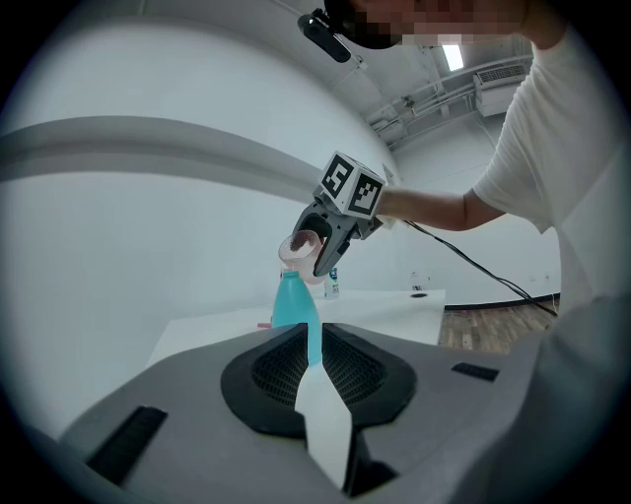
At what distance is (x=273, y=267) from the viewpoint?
2.405ft

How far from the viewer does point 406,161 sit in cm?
222.9

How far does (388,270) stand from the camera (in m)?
1.68

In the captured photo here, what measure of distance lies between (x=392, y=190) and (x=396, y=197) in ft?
0.05

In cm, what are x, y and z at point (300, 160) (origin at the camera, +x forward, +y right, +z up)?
(75.6, -9.1, 51.2)

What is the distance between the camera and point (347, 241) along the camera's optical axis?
0.24 m

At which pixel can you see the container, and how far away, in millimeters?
(295, 302), 202 millimeters

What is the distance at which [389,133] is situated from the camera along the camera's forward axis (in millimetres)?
2057

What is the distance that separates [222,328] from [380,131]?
315.3 cm

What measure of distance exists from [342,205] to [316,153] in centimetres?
91.1

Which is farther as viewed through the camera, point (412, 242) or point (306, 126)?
point (412, 242)

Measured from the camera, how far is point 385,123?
1.86 meters

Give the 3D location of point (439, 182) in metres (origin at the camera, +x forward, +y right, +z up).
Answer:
(1.863, 1.970, 1.119)

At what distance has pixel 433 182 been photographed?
1.93m

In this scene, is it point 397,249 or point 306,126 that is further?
point 397,249

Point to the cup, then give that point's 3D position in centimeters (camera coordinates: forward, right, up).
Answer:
[301, 249], at (26.2, -2.7, 0.4)

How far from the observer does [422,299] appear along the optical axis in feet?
1.40

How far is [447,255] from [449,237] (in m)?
0.27

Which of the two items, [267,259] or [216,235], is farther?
[267,259]
